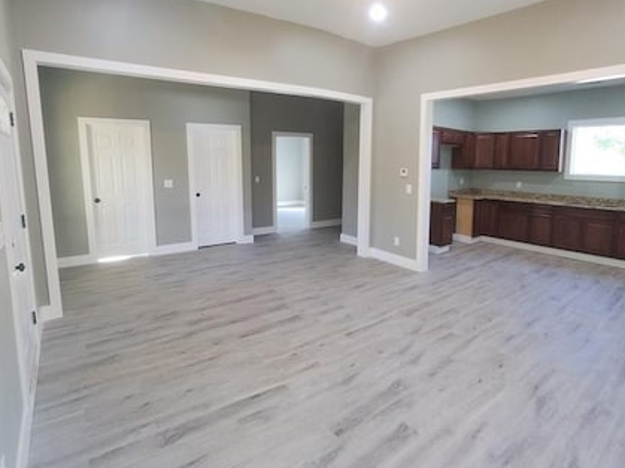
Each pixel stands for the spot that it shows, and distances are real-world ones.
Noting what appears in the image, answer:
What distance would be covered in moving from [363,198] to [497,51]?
2.64 meters

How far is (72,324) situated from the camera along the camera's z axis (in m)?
3.50

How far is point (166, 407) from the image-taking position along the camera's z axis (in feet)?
7.81

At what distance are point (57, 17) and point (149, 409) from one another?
3.38 metres

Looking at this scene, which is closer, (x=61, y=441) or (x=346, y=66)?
(x=61, y=441)

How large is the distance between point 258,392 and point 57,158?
4553mm

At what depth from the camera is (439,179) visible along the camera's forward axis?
22.3 ft

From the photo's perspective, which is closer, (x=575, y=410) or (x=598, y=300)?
(x=575, y=410)

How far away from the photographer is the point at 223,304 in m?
3.93

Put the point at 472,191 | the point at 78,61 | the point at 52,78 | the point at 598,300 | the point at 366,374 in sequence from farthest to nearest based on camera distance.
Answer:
the point at 472,191 → the point at 52,78 → the point at 598,300 → the point at 78,61 → the point at 366,374

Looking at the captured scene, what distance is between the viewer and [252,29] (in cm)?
408

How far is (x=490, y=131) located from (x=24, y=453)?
7.65 metres

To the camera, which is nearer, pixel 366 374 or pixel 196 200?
pixel 366 374

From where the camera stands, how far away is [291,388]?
256 cm

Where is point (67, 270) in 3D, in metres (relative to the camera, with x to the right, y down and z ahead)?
(-3.34, 0.48, 5.14)

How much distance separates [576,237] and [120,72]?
6.69 meters

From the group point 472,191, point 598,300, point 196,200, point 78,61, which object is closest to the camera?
point 78,61

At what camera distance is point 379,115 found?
5.32 m

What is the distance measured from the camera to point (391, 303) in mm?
3958

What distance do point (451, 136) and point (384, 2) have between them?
11.3ft

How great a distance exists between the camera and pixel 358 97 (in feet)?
16.9

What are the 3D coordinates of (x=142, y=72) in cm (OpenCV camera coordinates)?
(-169, -163, 360)

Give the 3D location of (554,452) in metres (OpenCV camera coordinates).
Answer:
(1.31, 1.17, 1.99)
